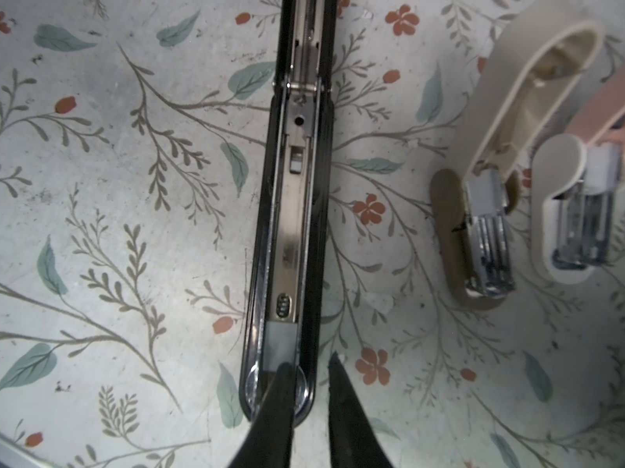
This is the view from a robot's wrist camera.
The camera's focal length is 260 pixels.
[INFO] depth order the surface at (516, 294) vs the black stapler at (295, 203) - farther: the surface at (516, 294)
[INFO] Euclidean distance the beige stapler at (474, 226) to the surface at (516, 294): 5.0 cm
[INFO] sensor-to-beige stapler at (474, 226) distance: 11.6 cm
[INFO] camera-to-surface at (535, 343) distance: 13.6 cm
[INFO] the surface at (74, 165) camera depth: 13.3 cm
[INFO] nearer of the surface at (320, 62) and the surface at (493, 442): the surface at (320, 62)
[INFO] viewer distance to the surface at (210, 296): 13.3 cm
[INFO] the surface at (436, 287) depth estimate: 13.5 cm
